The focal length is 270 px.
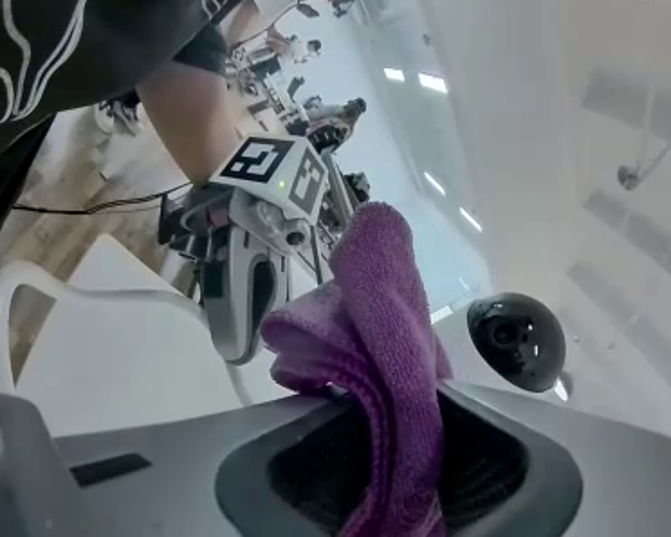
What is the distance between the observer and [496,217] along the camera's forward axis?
120.76 inches

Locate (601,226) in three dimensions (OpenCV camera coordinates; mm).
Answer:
(3673, -566, 2644)

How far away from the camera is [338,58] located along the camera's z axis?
570.1 centimetres

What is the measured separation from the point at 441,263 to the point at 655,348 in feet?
16.65

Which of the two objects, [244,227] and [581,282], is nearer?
[244,227]

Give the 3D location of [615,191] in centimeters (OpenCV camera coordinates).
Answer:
(342.2, -94.5, 217.7)

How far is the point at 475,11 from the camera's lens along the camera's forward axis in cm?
146.1

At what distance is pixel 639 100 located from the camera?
3.995ft

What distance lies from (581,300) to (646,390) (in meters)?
2.04

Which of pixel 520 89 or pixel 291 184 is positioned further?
pixel 520 89

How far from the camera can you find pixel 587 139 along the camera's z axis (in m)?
2.16

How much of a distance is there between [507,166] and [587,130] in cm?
114.2

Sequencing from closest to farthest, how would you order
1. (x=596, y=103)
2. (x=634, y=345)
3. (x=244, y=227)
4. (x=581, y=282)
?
(x=244, y=227)
(x=596, y=103)
(x=634, y=345)
(x=581, y=282)

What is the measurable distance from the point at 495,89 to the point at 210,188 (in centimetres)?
279.3

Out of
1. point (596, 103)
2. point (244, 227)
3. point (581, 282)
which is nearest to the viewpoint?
point (244, 227)

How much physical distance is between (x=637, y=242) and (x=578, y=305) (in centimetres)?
220.2

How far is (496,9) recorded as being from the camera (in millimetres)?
1421

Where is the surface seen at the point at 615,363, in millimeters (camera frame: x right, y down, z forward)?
(4869, 1868, 3156)

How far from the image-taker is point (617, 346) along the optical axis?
9.960 feet

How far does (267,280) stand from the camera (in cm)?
26.9

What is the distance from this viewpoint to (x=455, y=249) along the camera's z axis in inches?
263.45

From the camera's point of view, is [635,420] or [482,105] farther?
[635,420]

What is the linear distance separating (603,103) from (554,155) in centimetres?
86.2
